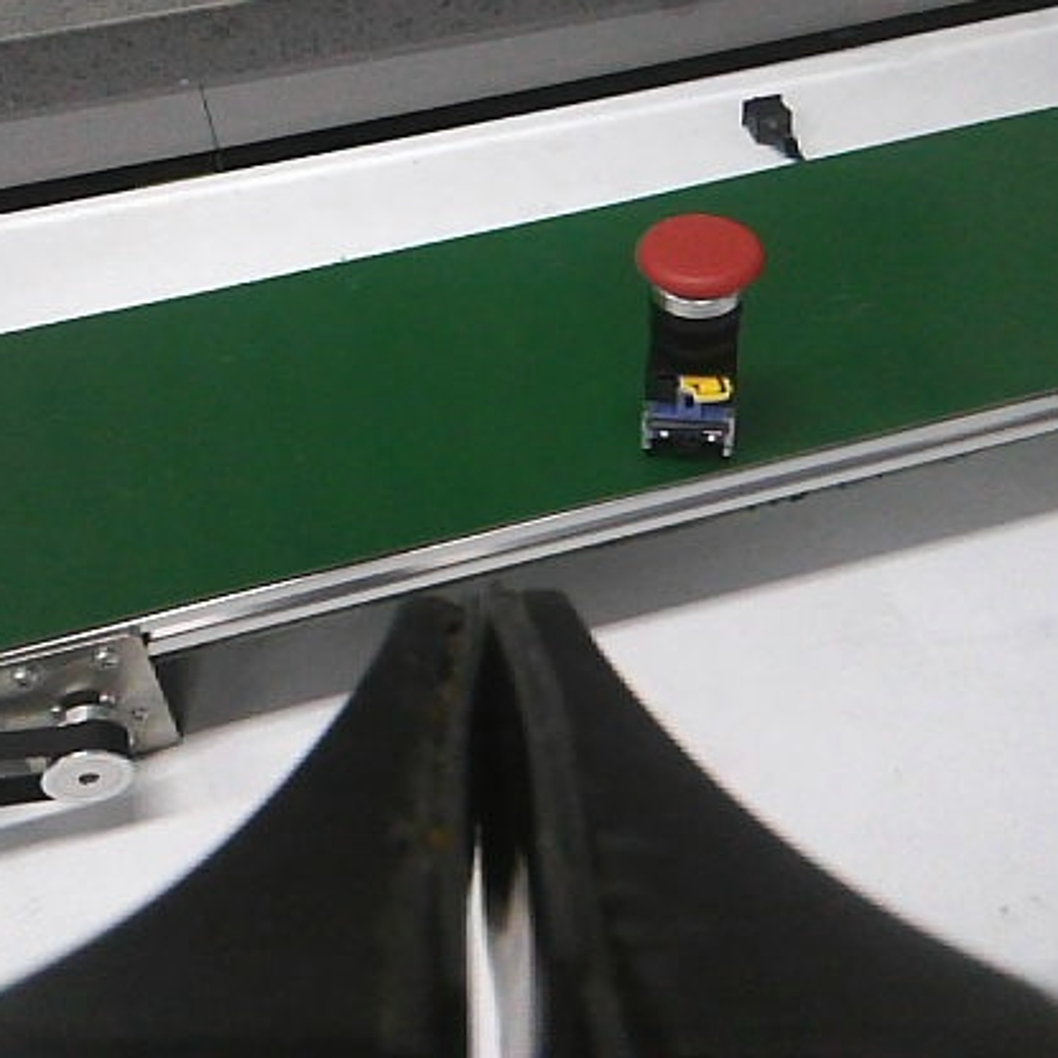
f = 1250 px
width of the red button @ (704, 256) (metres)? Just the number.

0.038

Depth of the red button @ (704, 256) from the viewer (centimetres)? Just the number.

38.4

